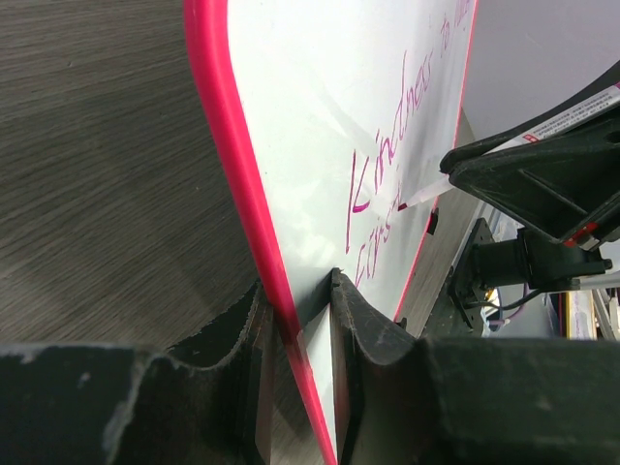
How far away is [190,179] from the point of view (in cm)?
24.7

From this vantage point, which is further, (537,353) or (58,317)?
(58,317)

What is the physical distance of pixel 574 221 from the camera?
0.219 metres

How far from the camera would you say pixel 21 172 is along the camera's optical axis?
18.1 centimetres

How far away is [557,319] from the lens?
78.0 centimetres

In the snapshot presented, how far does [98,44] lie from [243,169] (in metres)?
0.201

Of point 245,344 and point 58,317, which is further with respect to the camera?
point 58,317

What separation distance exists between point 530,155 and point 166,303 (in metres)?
0.217

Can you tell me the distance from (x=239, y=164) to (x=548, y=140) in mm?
188

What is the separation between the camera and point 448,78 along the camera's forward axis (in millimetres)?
303

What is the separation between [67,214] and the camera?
19.1cm

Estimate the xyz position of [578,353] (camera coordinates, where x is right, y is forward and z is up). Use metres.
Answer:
(0.023, 0.033, -0.010)

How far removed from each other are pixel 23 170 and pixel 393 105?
18.0cm

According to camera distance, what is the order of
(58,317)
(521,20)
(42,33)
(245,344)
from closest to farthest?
(245,344), (58,317), (42,33), (521,20)

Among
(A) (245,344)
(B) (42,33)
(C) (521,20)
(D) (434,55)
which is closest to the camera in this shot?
(A) (245,344)

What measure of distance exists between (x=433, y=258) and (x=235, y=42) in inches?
17.33

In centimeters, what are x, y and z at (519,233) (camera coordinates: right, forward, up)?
(27.2, 49.2, 0.1)

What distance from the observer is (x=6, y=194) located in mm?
175

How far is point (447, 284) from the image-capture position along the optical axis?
48.4 centimetres

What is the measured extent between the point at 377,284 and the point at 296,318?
0.110 meters

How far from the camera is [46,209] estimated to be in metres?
0.185

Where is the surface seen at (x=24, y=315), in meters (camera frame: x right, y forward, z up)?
(-0.130, 0.170, -0.037)

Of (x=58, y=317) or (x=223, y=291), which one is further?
(x=223, y=291)
